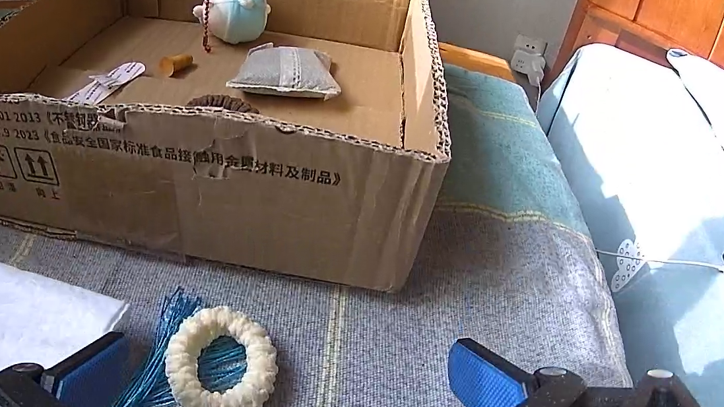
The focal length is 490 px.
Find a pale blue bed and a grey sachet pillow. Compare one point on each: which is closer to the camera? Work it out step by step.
Pale blue bed: pixel (705, 268), depth ≈ 43.4 cm
Grey sachet pillow: pixel (286, 74), depth ≈ 27.4 cm
Comparison: 27.4 < 43.4
Closer to the camera: grey sachet pillow
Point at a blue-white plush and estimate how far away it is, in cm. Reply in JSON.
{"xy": [237, 12], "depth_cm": 32.3}
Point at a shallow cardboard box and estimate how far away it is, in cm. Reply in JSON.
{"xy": [243, 196], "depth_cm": 18.2}
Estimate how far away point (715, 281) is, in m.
0.415
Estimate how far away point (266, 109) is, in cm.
27.6
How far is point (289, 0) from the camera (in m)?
0.358
